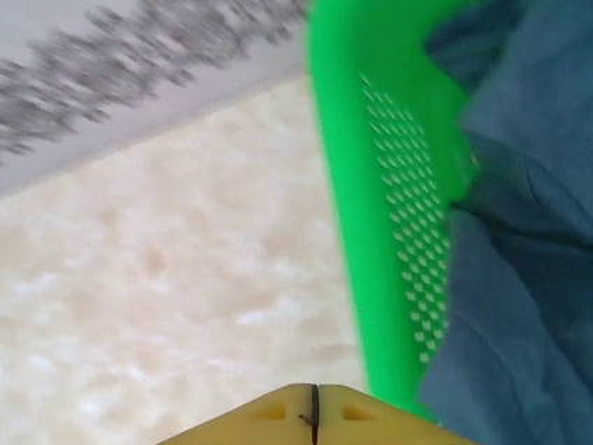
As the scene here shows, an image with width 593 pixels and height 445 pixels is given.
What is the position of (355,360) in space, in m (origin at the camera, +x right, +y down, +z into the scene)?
(0.030, 0.070, 0.280)

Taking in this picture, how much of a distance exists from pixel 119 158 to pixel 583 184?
0.899 feet

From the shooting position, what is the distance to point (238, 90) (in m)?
0.327

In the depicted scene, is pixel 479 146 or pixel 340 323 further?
pixel 340 323

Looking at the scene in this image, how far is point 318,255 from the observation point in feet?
0.977

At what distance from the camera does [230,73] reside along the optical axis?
0.308 meters

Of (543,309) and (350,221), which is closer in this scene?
(350,221)

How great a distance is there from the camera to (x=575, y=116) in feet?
0.674

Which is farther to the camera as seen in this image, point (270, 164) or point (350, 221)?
point (270, 164)

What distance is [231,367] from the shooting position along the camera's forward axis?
12.02 inches

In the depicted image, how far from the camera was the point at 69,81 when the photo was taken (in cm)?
28.7

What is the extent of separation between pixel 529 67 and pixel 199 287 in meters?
0.210

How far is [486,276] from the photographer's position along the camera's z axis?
178 millimetres

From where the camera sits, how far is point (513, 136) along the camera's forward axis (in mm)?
206

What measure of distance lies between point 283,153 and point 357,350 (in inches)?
4.61

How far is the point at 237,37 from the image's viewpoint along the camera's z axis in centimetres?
28.0

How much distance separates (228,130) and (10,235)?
177 millimetres

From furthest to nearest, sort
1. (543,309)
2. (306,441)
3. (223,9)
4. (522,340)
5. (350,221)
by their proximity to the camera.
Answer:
(223,9), (543,309), (350,221), (522,340), (306,441)

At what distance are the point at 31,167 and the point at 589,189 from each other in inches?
12.90

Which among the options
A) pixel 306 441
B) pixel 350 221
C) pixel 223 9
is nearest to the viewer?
pixel 306 441

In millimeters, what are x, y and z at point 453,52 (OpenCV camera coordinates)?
(69, -74, 235)

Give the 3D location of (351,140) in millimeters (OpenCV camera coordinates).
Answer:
(20, -30, 198)
